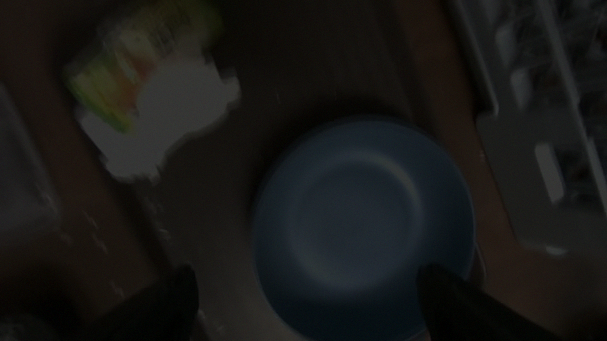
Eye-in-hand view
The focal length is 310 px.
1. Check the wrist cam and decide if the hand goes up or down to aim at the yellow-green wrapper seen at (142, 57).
up
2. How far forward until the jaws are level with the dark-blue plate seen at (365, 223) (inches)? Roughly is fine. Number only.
7
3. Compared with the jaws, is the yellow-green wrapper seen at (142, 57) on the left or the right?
left
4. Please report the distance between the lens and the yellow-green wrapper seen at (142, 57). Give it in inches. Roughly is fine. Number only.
10
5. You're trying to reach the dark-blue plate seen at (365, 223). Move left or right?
right
